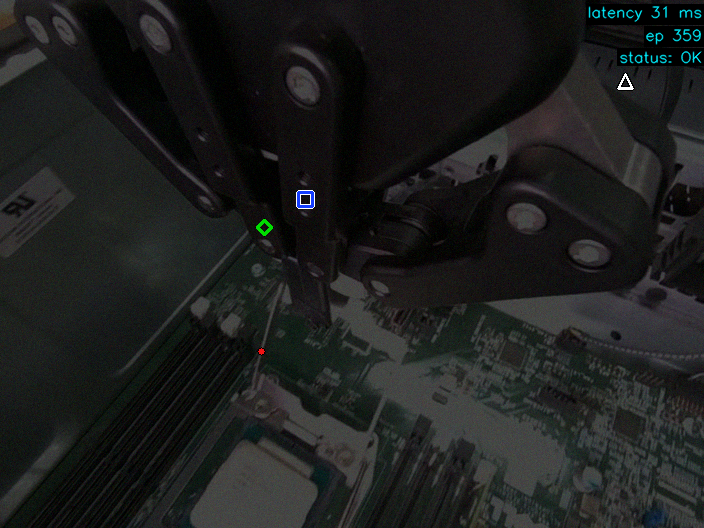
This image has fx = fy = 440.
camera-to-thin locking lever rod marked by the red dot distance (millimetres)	226
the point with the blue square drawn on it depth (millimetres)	94
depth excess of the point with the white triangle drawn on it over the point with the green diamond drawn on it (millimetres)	92
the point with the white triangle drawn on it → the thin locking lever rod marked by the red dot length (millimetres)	229
